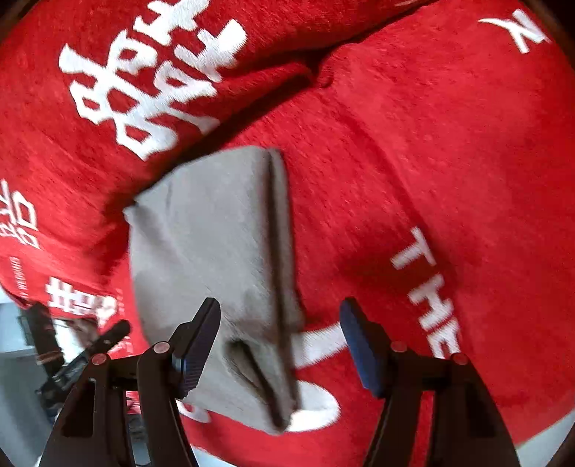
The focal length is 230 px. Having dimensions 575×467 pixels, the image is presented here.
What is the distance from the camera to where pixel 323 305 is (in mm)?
173

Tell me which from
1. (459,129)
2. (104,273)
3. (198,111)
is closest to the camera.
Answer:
(459,129)

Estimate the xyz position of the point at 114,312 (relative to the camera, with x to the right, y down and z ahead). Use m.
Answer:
(-0.541, 0.244, 0.534)

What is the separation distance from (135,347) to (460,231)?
0.622m

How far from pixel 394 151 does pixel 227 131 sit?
0.190 m

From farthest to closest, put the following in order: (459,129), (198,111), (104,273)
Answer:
(104,273)
(198,111)
(459,129)

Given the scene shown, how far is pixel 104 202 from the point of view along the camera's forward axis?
0.248m

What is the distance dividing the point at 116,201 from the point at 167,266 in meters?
0.151

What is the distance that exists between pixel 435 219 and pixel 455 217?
18 mm

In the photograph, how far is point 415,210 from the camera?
0.540 ft

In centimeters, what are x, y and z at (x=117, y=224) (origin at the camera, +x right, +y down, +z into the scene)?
(-28.8, -1.9, 31.1)

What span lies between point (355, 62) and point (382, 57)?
0.032 meters

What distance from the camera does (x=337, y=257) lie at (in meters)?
0.181

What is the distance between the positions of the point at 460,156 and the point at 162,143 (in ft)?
0.951

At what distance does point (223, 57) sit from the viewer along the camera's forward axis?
0.548 feet

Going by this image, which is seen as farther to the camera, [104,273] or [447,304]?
[104,273]

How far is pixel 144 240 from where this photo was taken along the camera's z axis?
9.28 inches

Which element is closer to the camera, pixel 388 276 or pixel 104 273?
pixel 388 276

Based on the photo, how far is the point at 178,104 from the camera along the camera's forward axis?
187 mm

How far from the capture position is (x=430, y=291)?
5.84 inches

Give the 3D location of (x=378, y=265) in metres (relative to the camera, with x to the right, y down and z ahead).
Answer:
(0.071, 0.024, 0.169)

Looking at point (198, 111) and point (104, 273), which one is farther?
point (104, 273)

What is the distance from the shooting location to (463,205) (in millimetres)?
138
